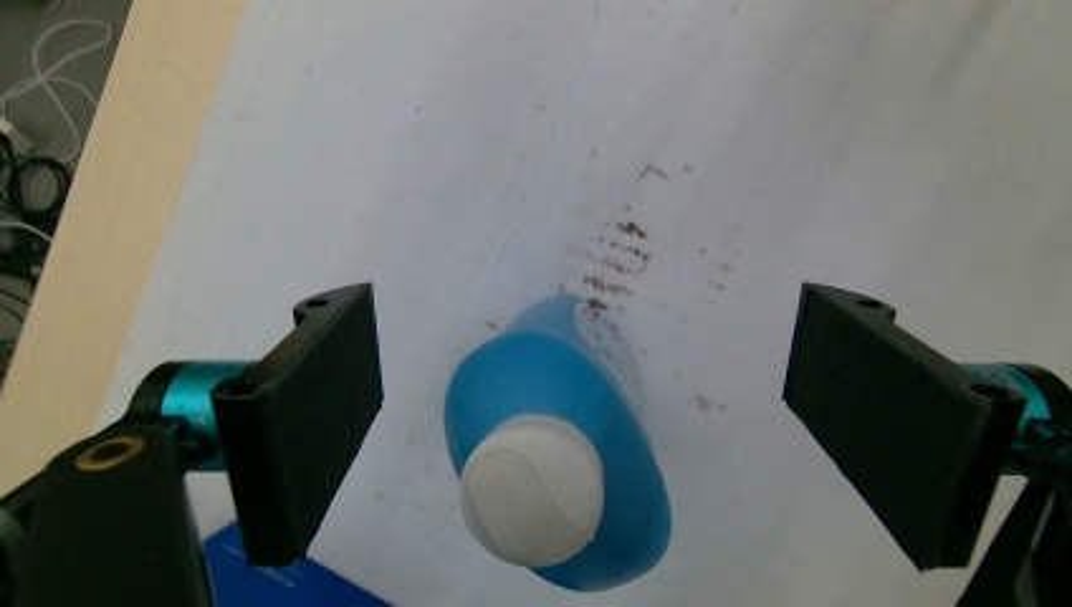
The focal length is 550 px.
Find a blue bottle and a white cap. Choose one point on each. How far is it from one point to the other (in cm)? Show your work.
Blue bottle: at (565, 489), depth ≈ 11.5 cm
White cap: at (534, 466), depth ≈ 11.6 cm
Difference in the image plane ≈ 0.8 cm
Depth difference = 11.6 - 11.5 = 0.1 cm
Distance = √(difference in the image plane² + depth difference²) = √(0.8² + 0.1²) = 0.8 cm
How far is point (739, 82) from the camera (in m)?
0.290
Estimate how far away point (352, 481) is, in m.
0.333
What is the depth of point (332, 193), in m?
0.325
